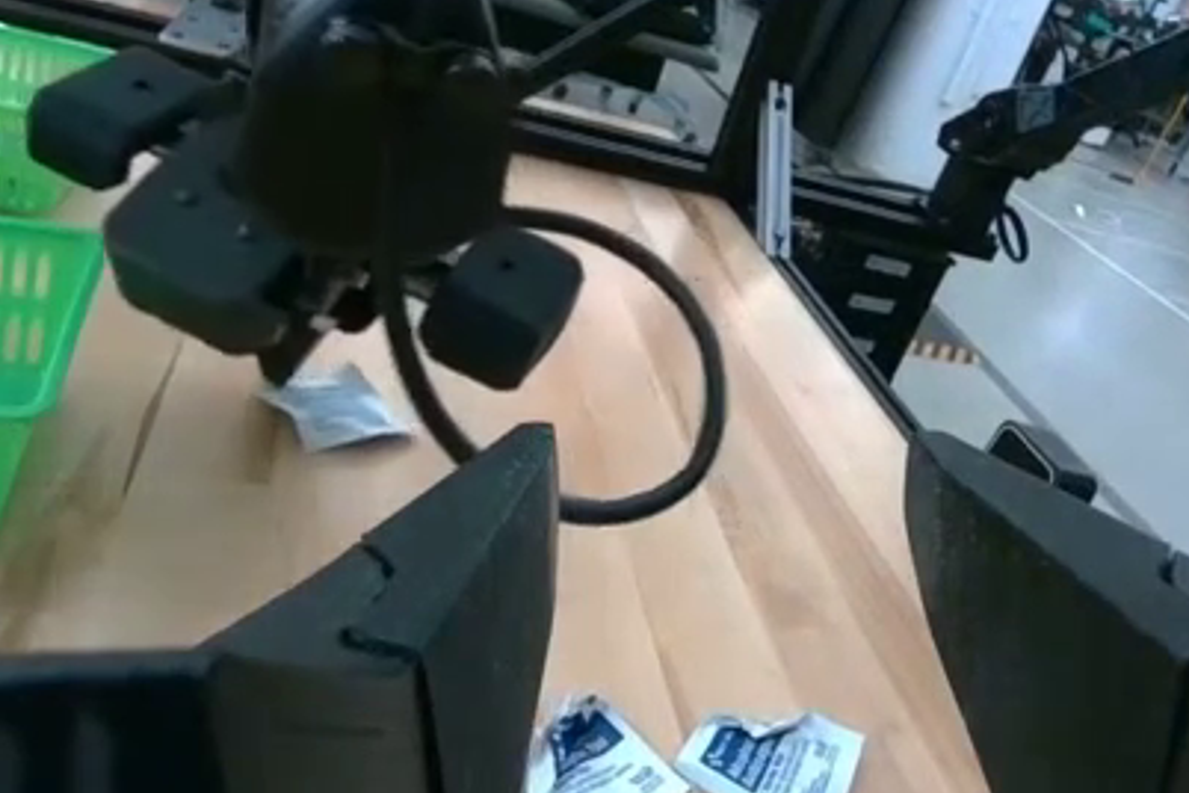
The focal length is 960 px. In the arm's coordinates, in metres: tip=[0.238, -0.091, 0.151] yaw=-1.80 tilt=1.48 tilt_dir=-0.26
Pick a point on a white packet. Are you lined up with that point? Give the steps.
White packet: pixel (776, 770)
Where the gripper would land, going straight down: below the image
Gap right in the image ≈ 0.084 m
Gap up in the image ≈ 0.111 m
Image right, in the arm's axes = (cos(yaw), sin(yaw)) = (cos(-1.80), sin(-1.80)) = (-0.227, -0.974)
Image up, in the arm's axes = (-sin(yaw), cos(yaw)) = (0.974, -0.227)
Move = gap right · image right + gap up · image up = 0.084 · (-0.227, -0.974) + 0.111 · (0.974, -0.227) = (0.089, -0.107) m
Goal = tip + move = (0.238, -0.091) + (0.089, -0.107) = (0.327, -0.198) m
Length of the move = √(0.089² + (-0.107)²) = 0.139 m
Lined up (within 0.02 m)? 0.139 ≥ 0.02, so no
